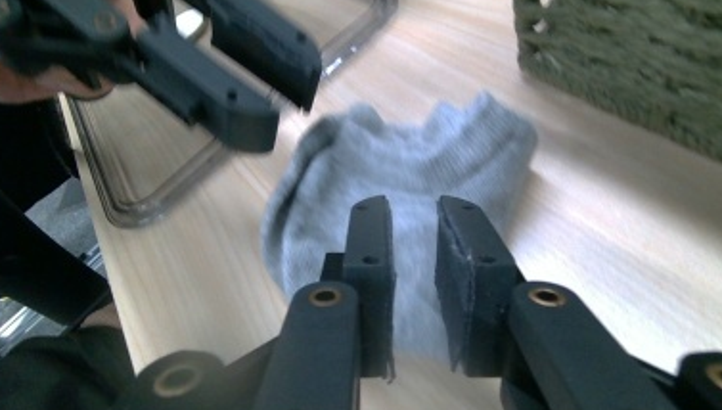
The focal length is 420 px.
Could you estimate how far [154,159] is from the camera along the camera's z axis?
24.1 cm

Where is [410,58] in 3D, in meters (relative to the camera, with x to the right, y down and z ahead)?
(0.025, -0.072, 0.203)

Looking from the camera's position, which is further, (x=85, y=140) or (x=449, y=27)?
(x=85, y=140)

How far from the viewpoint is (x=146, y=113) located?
0.272 meters

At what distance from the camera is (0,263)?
38.7cm

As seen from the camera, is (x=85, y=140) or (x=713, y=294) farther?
(x=85, y=140)

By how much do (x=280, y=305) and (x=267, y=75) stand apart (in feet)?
0.275

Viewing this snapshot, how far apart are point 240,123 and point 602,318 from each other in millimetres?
112

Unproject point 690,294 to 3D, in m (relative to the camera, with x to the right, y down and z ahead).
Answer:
(0.090, 0.024, 0.109)

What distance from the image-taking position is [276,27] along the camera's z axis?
11.7 centimetres

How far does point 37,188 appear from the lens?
4.112ft

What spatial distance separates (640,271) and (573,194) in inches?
1.24

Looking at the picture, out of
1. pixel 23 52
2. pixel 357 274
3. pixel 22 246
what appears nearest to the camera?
pixel 357 274

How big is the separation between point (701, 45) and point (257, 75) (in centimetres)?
12.6

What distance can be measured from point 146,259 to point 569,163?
19.0 centimetres

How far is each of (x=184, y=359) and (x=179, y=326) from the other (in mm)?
130

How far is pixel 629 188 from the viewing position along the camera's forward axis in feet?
0.426

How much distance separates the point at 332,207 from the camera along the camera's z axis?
14.9 centimetres

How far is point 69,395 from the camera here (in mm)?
230

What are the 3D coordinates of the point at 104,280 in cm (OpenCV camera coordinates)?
(-28.7, 8.5, 47.4)

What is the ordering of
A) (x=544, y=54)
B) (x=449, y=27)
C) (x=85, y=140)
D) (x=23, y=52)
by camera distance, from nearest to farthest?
(x=23, y=52)
(x=544, y=54)
(x=449, y=27)
(x=85, y=140)

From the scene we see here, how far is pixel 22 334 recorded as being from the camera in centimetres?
116.6
